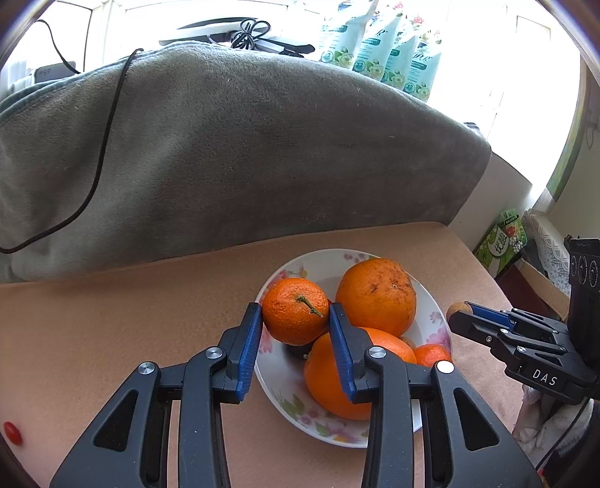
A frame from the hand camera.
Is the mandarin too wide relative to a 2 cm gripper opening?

Yes

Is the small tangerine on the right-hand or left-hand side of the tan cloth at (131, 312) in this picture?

right

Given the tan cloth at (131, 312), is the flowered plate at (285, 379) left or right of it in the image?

right

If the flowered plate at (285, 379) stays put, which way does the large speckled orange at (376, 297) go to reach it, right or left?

left

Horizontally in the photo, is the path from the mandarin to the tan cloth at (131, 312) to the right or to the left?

left

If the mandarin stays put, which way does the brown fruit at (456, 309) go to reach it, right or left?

left

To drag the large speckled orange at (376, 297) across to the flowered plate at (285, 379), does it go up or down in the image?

down

